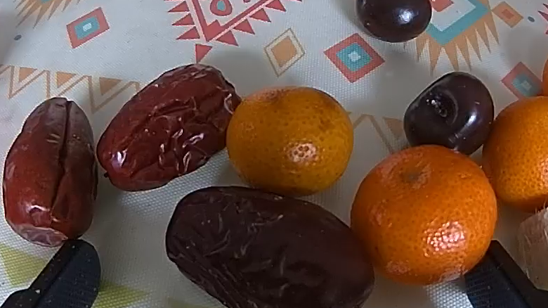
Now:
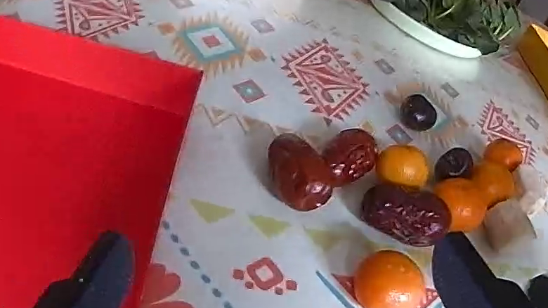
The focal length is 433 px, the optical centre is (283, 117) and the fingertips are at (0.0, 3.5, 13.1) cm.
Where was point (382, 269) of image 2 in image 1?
out of view
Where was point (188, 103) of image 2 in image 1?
out of view
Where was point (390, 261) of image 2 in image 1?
out of view
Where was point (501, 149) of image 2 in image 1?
out of view
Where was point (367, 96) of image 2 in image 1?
out of view
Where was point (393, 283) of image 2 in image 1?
out of view
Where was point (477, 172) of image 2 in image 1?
[504, 128]
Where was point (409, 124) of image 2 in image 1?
[377, 30]
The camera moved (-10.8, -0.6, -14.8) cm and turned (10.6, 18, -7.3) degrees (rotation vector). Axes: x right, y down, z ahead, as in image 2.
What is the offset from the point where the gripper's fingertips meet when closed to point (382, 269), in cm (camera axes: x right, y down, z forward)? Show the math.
Same point in image 1: out of view, so can't triangulate
Estimated depth ≈ 18.9 cm
Right of the camera ≈ 4.6 cm
Down from the camera ≈ 7.0 cm
Offset = (right, down, depth) - fingertips = (4.6, 7.0, 18.9) - (0.0, 3.5, 13.1) = (4.6, 3.5, 5.8) cm
Is that point where the fingertips would close? no
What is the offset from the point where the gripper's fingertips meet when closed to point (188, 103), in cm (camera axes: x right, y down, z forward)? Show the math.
Same point in image 1: out of view, so can't triangulate
Estimated depth ≈ 24.2 cm
Right of the camera = (x - centre x) · depth / focal length = (188 - 283) · 24.2 / 433 = -5.3 cm
Down from the camera = (y - centre y) · depth / focal length = (103 - 117) · 24.2 / 433 = -0.8 cm
Offset = (right, down, depth) - fingertips = (-5.3, -0.8, 24.2) - (0.0, 3.5, 13.1) = (-5.3, -4.3, 11.1) cm
Is that point where the fingertips would close? no
